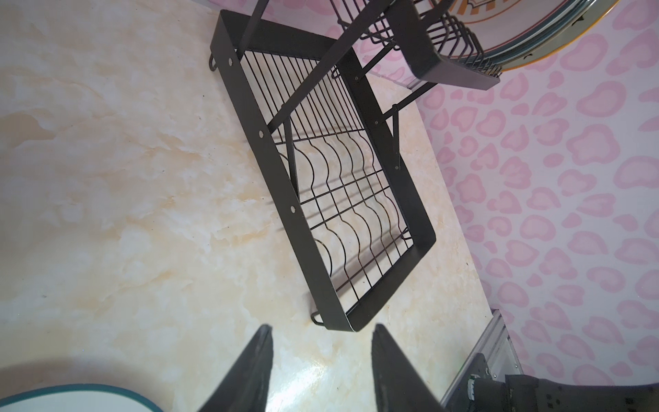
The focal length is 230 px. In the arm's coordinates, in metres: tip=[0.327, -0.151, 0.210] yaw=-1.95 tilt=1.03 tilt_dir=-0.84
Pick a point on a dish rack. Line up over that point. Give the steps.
Dish rack: at (323, 143)
Going straight down, the gripper lands at: (203, 325)
Gap right in the image ≈ 0.153 m
Gap up in the image ≈ 0.281 m
Image right, in the arm's axes = (cos(yaw), sin(yaw)) = (cos(-1.95), sin(-1.95)) = (-0.370, -0.929)
Image up, in the arm's axes = (-sin(yaw), cos(yaw)) = (0.929, -0.370)
Move = gap right × image right + gap up × image up = 0.153 × (-0.370, -0.929) + 0.281 × (0.929, -0.370) = (0.204, -0.246) m
Target = tip + move = (0.327, -0.151) + (0.204, -0.246) = (0.531, -0.397) m
Distance to move = √(0.204² + (-0.246)²) = 0.320 m
Lined up to begin with (within 0.02 m)? 0.320 ≥ 0.02, so no
